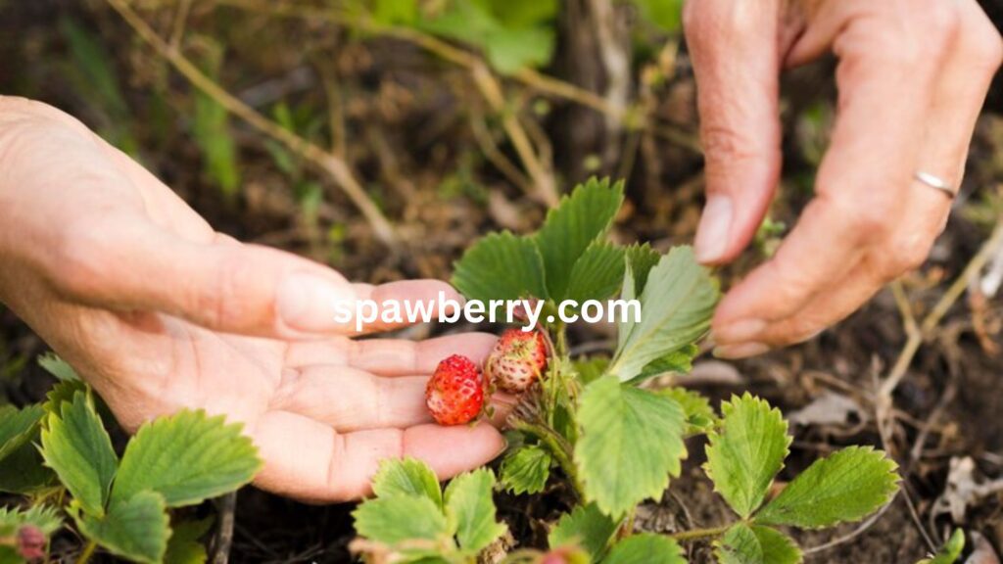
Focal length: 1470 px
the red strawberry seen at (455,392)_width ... 1.6 cm.
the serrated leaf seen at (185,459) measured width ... 2.3 cm.
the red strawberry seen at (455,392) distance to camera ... 39.1 cm.
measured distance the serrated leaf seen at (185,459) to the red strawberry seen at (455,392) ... 7.3 cm.
